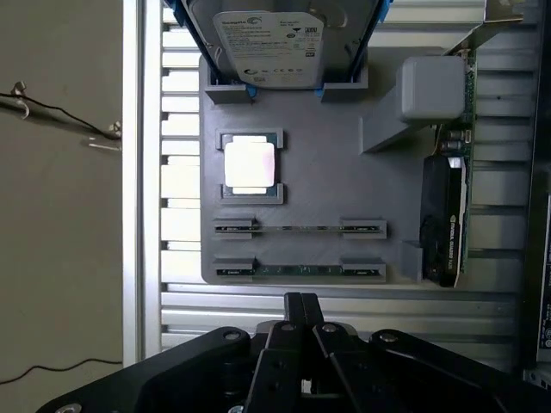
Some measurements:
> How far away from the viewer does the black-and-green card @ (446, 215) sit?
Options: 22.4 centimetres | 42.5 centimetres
22.4 centimetres
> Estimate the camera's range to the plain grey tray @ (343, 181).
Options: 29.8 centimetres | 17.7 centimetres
29.8 centimetres
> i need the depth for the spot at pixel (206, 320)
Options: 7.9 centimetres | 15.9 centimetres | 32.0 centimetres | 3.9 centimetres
32.0 centimetres
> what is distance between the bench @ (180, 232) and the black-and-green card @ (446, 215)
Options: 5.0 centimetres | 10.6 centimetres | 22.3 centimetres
22.3 centimetres
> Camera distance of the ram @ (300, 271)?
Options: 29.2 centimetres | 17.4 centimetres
29.2 centimetres
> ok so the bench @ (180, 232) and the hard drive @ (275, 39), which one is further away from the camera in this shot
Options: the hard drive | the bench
the bench
